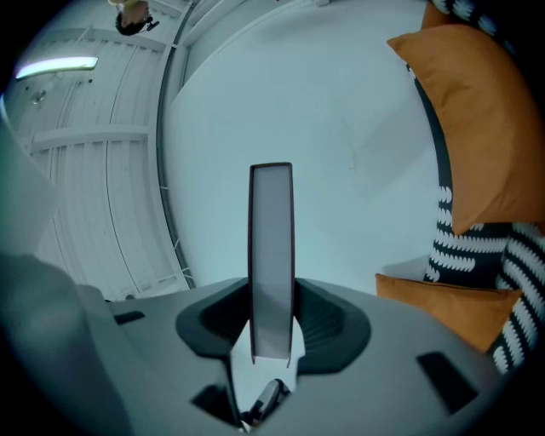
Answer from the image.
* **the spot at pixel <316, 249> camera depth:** 19.6 in
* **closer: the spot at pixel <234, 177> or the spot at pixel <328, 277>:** the spot at pixel <328, 277>
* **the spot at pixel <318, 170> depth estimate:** 17.0 in
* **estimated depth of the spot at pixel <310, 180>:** 17.9 in
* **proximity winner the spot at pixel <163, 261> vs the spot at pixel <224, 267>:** the spot at pixel <224, 267>
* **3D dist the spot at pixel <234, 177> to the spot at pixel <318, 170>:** 16.3 in
